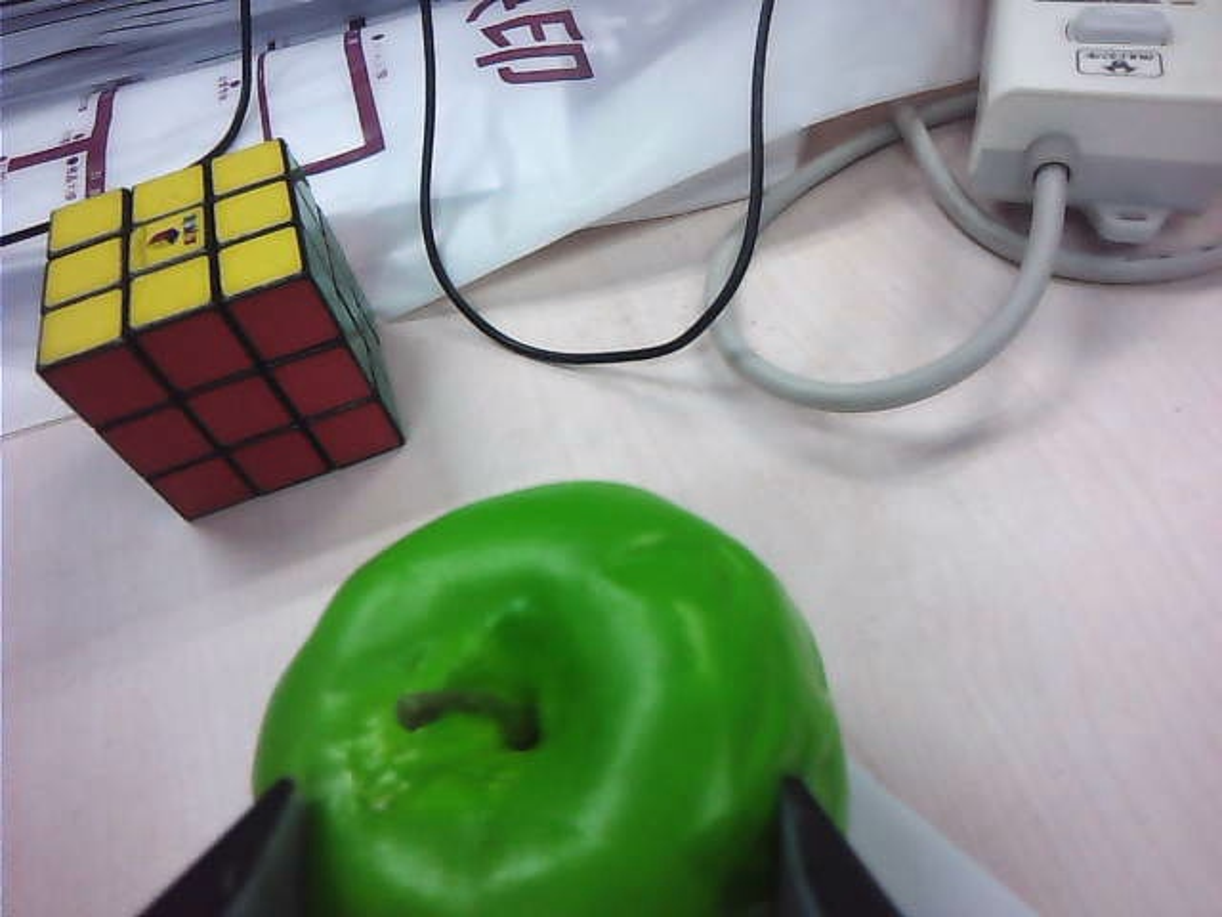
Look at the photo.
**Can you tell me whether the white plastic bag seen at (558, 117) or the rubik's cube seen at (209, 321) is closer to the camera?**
Of the white plastic bag seen at (558, 117) and the rubik's cube seen at (209, 321), nearest the camera position is the rubik's cube.

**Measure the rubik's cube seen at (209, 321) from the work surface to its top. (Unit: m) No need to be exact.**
The rubik's cube seen at (209, 321) rises 0.06 m from the work surface.

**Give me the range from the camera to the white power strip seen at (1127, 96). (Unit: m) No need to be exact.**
In camera coordinates, the white power strip seen at (1127, 96) has a depth of 0.20 m.

